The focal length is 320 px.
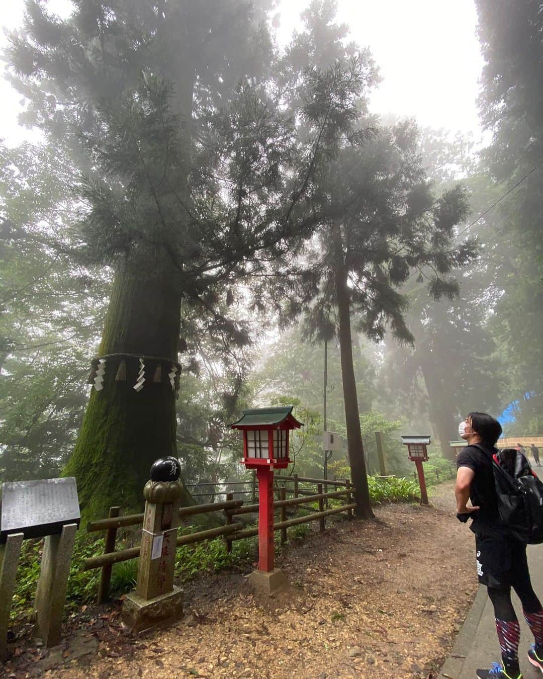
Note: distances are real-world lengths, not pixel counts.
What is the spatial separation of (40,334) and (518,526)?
704 inches

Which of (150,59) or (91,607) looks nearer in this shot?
(91,607)

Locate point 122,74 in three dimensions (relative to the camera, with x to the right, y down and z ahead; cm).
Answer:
(-407, -723, 860)

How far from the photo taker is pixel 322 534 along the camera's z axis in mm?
5789

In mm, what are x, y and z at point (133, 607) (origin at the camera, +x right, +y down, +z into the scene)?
(-1194, 2329, 2738)

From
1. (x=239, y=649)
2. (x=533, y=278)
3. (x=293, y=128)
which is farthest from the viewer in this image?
(x=533, y=278)

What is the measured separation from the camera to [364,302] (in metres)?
8.49

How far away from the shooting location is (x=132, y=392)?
5.68 metres

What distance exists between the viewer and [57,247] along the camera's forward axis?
5711 mm

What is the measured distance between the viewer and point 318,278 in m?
7.98

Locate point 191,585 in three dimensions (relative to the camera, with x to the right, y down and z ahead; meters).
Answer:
(-0.94, 2.91, 3.73)

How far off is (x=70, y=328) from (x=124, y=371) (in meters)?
8.72

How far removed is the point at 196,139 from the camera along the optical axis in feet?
29.6

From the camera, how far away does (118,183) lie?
986 centimetres

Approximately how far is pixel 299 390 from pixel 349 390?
12.9m

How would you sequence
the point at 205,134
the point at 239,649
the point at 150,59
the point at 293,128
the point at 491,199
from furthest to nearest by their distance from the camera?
the point at 491,199, the point at 150,59, the point at 205,134, the point at 293,128, the point at 239,649

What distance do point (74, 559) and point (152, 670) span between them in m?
2.22

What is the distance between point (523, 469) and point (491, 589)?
0.83 meters

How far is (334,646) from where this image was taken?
2.70 metres

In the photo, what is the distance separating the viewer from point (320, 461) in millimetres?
16188

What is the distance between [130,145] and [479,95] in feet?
73.1

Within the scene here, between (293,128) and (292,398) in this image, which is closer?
(293,128)

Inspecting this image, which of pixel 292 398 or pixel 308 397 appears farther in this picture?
pixel 308 397
